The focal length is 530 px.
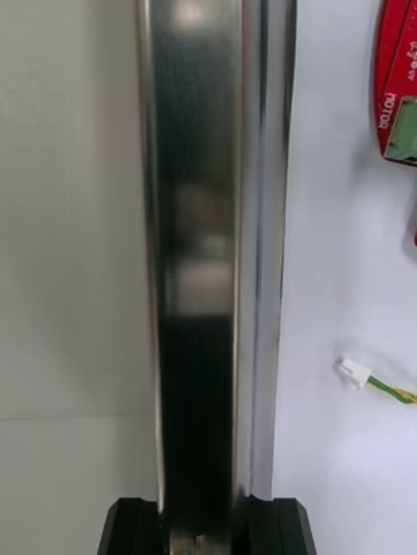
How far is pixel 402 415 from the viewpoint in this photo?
12.1cm

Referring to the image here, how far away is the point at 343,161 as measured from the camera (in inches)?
3.94

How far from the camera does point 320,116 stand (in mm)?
97

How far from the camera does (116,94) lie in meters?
0.095

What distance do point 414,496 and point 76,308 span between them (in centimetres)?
9.2

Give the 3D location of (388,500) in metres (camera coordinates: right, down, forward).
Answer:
(0.043, 0.054, 0.130)

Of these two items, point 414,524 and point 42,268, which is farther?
point 414,524

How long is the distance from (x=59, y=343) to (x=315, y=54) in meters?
0.077

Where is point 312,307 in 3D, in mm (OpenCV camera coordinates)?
(21, 6, 110)

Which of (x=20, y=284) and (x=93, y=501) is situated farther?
(x=93, y=501)

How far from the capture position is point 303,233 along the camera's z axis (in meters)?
0.105

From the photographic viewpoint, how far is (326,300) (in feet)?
0.359

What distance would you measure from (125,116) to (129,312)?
40mm

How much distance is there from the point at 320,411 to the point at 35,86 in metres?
0.089

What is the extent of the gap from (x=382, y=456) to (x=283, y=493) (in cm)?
2.5

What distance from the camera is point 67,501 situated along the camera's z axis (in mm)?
130

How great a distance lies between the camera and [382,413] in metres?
0.120

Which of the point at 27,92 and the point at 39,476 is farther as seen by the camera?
the point at 39,476

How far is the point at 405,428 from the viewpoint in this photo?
0.122 meters

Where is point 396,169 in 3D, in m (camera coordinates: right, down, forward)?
(0.036, -0.021, 0.101)
